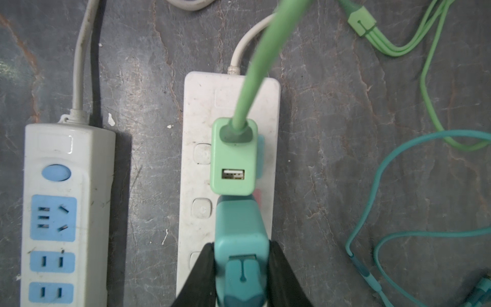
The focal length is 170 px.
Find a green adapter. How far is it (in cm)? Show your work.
Pixel: (234, 160)
Opposite edges: (211, 155), (257, 157)
Size in pixels = √((257 - 211)² + (157 - 155)²) = 46 px
Real size ≈ 2.5 cm
Distance = focal length · real size / size in pixels = 170 · 2.5 / 46 = 9.2 cm
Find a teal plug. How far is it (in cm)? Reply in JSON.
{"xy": [238, 226], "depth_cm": 8.1}
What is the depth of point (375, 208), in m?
0.18
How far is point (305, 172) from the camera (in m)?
0.17
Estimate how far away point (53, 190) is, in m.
0.13
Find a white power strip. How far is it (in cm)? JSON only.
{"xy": [202, 106], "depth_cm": 13.7}
